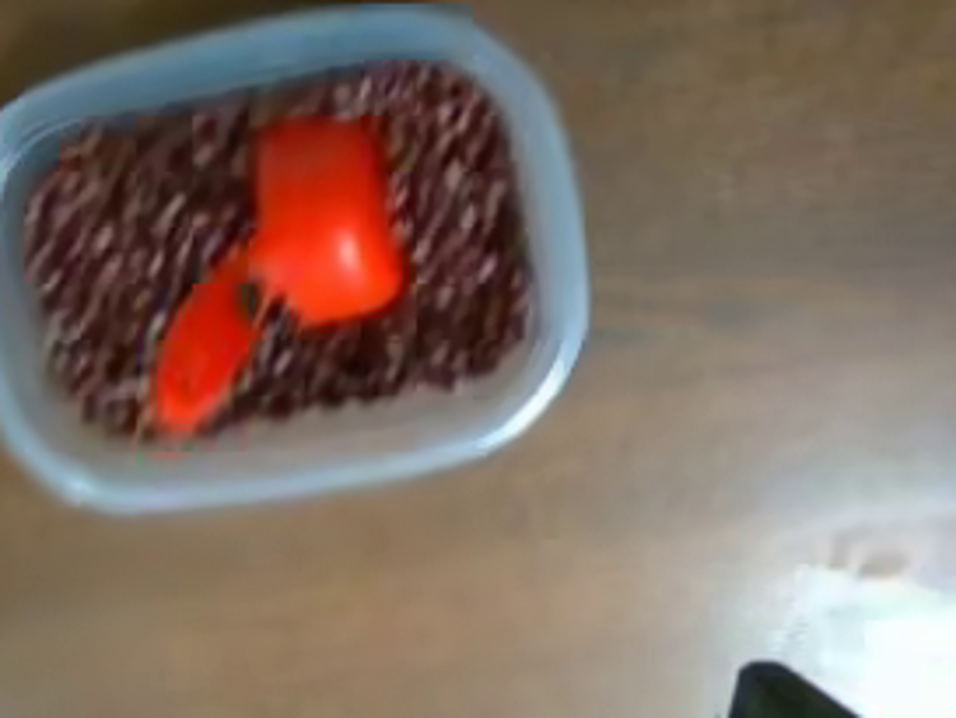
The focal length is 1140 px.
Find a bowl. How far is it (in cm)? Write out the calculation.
Location: (316, 453)
Endpoints: (223, 28), (315, 492)
Span in the image = sqrt((315 - 223)^2 + (492 - 28)^2) = 473 px
True span: about 12.2 cm
Distance from the camera = focal length * true span / span in the image = 1140 * 12.2 / 473 = 29.4 cm
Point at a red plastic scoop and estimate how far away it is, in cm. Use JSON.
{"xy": [316, 264], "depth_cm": 29.8}
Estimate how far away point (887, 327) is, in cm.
34.8
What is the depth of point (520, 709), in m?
0.38
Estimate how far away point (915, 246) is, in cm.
34.3
